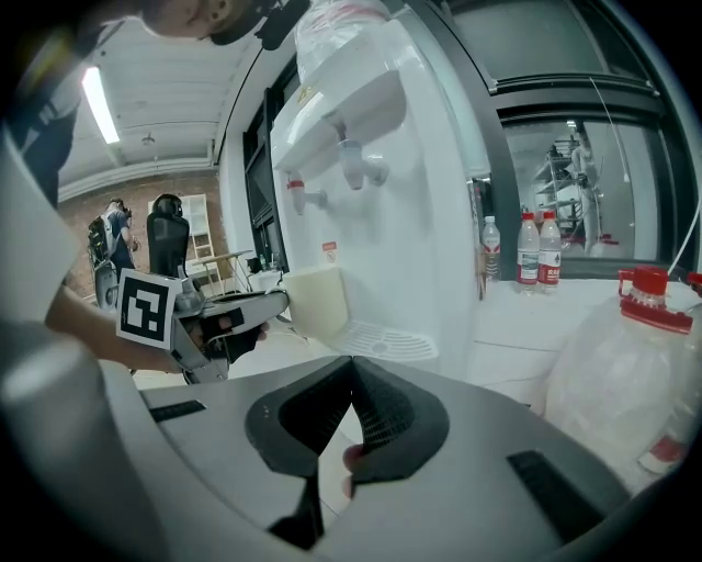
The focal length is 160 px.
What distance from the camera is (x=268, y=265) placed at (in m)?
2.023

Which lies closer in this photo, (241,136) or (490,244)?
(490,244)

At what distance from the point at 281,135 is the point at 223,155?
309.0cm

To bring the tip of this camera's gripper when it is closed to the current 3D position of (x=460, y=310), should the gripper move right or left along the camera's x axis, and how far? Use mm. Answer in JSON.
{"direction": "right", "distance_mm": 100}

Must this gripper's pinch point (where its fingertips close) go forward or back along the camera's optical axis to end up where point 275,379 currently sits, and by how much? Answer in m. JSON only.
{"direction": "back", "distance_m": 0.036}

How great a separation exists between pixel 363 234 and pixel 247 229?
2412 mm

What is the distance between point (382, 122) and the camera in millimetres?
148

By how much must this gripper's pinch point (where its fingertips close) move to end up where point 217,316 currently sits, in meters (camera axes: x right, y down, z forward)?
(-0.134, -0.010, 0.035)

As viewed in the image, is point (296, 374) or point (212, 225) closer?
point (296, 374)

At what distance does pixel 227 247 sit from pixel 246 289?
3.865ft

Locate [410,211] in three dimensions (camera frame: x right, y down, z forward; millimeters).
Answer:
(60, -68, 163)

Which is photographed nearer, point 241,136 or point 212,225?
point 241,136

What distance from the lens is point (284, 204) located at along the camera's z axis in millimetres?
274

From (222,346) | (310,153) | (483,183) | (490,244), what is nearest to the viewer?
(222,346)

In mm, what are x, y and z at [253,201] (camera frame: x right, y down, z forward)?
(-1388, -1033, 1997)

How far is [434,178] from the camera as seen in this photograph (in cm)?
11.8

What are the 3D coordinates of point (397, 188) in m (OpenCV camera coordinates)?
(0.048, -0.095, 0.166)

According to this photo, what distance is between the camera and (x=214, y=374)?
0.468 ft

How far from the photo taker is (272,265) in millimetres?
1821

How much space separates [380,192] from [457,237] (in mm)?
106

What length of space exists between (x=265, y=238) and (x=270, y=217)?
467 millimetres

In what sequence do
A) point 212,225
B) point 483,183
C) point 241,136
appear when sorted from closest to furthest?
1. point 483,183
2. point 241,136
3. point 212,225

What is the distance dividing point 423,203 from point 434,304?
106mm

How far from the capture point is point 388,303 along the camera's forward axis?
0.211 m

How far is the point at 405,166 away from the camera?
15.2 cm

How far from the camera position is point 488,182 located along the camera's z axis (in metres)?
0.479

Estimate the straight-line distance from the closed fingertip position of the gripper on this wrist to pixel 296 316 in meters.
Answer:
0.126
